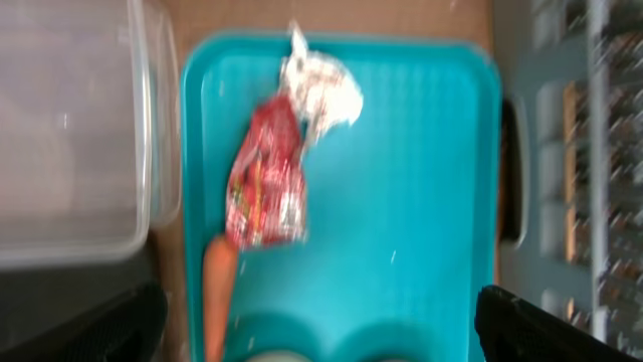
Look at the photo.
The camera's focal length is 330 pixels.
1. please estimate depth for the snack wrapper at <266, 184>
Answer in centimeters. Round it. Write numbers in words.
Twenty-nine centimetres
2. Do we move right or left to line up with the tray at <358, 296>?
Right
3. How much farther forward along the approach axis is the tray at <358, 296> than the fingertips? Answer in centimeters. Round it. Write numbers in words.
Eighteen centimetres
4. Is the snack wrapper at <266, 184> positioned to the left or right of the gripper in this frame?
Left
